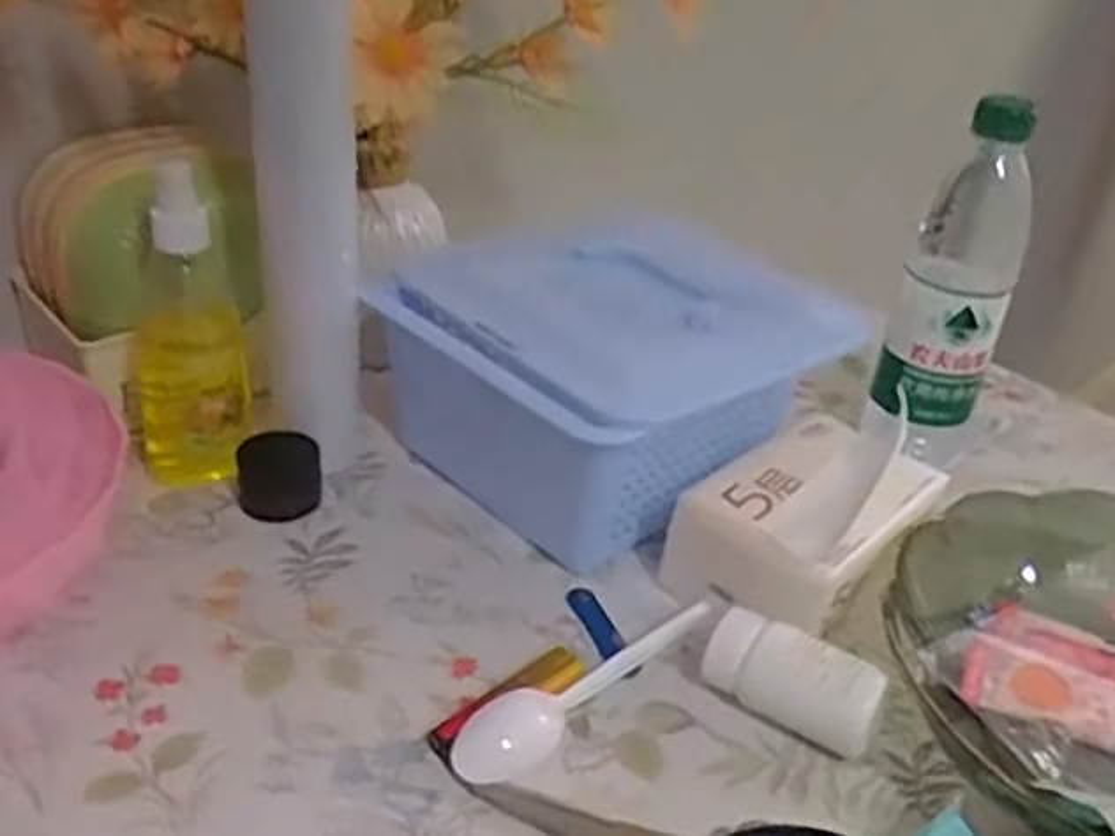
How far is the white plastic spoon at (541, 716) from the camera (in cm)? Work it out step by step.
Edges: (453, 772), (711, 600)
Real span across the line of sight ≈ 14.3 cm
Span in pixels = √((711 - 453)² + (772 - 600)²) = 310 px
Focal length ≈ 1100 px
Depth = focal length × real span / span in pixels = 1100 × 14.3 / 310 = 50.7 cm
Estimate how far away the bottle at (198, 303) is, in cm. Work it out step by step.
Edges: (171, 159), (198, 485)
Real span across the line of sight ≈ 17.5 cm
Span in pixels = √((198 - 171)² + (485 - 159)²) = 327 px
Depth = focal length × real span / span in pixels = 1100 × 17.5 / 327 = 58.9 cm
